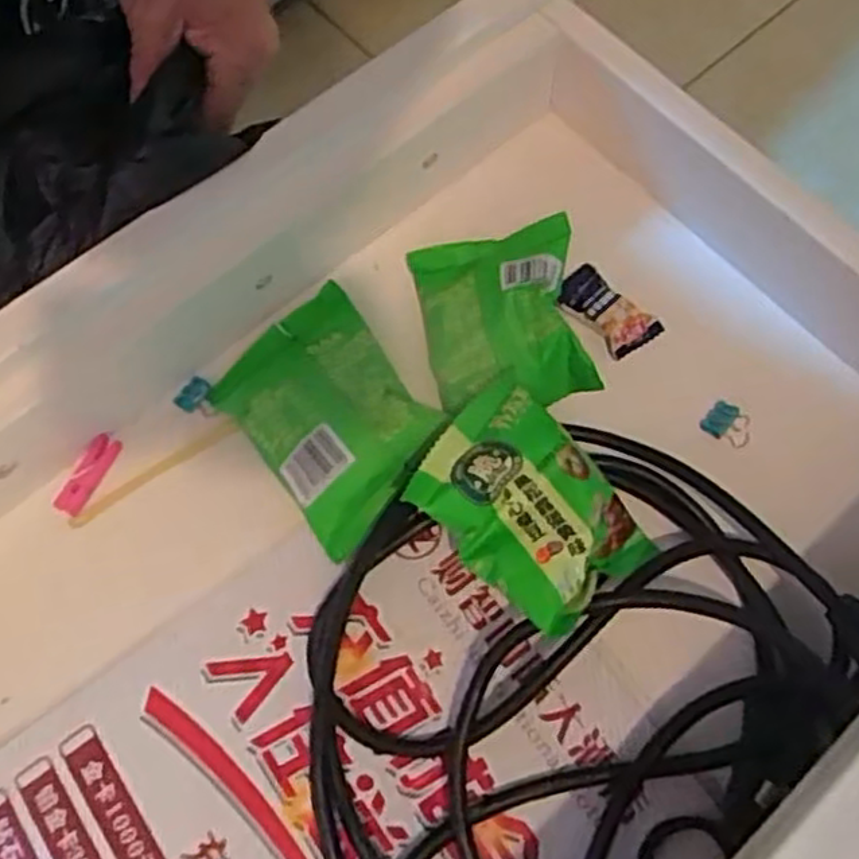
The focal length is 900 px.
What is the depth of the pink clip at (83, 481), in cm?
38.5
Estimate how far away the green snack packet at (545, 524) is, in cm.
34.3
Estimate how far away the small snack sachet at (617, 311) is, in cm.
40.7
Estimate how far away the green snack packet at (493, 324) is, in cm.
39.0
